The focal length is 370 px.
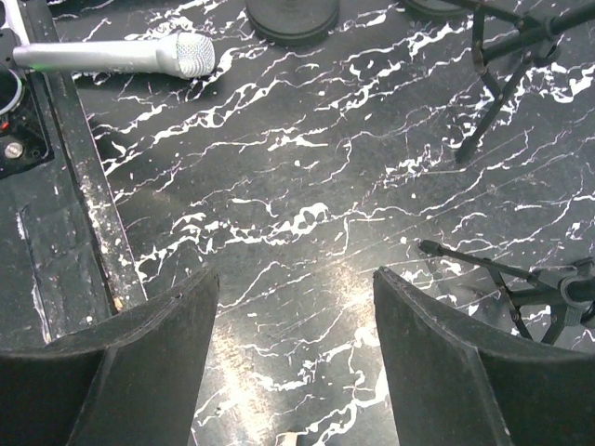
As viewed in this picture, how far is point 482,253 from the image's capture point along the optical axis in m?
0.358

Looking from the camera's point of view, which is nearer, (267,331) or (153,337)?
(153,337)

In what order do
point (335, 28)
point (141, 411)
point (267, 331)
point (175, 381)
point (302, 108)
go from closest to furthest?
point (141, 411)
point (175, 381)
point (267, 331)
point (302, 108)
point (335, 28)

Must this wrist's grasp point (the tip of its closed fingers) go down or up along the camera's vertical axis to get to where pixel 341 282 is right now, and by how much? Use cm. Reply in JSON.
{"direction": "down", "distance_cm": 3.4}

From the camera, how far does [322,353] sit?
0.340 meters

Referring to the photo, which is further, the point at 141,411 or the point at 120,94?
the point at 120,94

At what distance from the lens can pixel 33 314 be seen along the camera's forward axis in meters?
0.360

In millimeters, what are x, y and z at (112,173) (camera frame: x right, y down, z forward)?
(-205, -59, 399)

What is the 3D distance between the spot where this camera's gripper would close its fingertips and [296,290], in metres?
0.212

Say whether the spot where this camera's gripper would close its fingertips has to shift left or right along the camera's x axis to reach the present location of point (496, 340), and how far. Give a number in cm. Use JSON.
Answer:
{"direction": "right", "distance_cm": 4.3}

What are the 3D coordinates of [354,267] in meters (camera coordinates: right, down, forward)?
(0.056, 0.040, 0.360)

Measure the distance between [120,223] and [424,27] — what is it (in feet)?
1.364

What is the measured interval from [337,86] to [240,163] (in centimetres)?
14.2

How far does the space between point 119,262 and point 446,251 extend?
332 millimetres

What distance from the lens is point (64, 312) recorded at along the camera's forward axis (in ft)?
1.194

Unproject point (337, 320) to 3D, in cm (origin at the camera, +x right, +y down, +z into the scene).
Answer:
(3.7, 8.9, 34.7)

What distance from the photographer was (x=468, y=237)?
0.363 meters

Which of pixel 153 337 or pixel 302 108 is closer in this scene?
pixel 153 337

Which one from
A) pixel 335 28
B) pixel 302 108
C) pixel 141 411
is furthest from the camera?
pixel 335 28

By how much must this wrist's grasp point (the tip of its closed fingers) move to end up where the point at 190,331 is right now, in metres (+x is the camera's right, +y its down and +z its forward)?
(-0.032, 0.012, -0.037)

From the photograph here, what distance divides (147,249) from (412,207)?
0.276 metres

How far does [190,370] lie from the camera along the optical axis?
0.113m

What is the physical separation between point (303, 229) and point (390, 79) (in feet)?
0.663

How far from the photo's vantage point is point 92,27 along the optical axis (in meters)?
0.454

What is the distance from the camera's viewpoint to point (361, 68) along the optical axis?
42.0 centimetres

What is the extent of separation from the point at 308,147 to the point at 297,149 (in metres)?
0.011

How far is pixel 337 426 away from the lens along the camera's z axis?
1.059 ft
